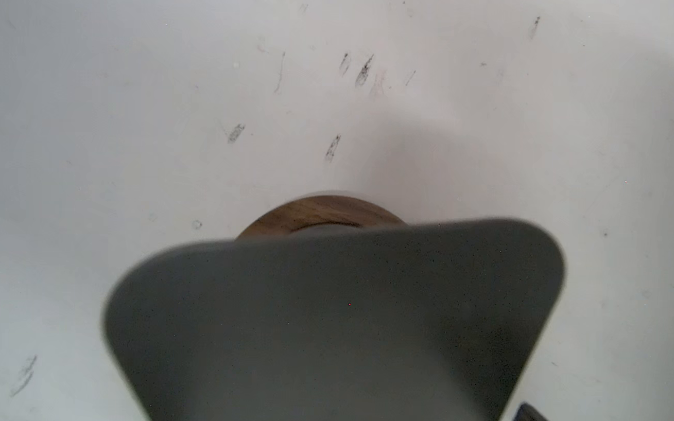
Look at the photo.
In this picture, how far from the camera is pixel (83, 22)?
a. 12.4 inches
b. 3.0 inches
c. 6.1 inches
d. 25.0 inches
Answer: c
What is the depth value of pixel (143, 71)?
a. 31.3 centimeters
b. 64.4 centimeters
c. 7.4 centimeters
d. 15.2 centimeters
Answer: d
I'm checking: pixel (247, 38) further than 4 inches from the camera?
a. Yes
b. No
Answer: a
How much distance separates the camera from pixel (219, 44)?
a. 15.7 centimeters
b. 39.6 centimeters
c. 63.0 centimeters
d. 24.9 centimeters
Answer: a
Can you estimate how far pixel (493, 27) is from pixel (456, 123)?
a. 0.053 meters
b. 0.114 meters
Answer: a
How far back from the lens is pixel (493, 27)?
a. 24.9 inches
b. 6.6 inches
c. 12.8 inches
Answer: b
